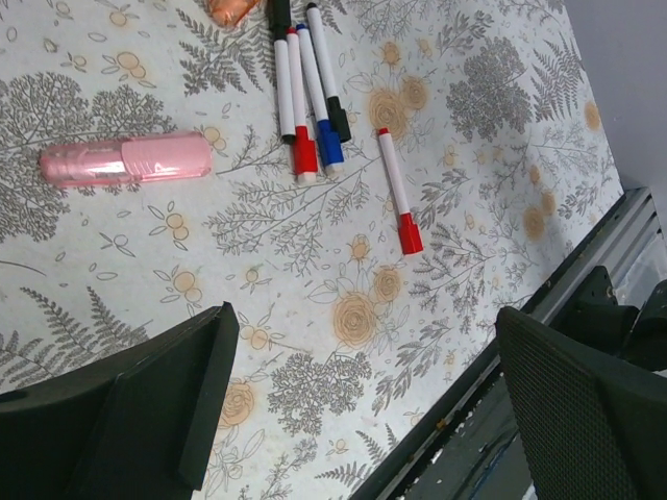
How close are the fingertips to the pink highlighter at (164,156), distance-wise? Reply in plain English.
The fingertips are 172 millimetres from the pink highlighter.
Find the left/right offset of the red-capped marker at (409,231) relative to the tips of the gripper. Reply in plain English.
Looks like 34 millimetres to the right.
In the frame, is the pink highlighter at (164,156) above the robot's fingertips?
Yes.
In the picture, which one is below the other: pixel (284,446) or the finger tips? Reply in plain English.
Pixel (284,446) appears below the finger tips in the picture.
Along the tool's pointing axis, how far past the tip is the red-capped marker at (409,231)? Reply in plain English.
170 millimetres along the approach axis.
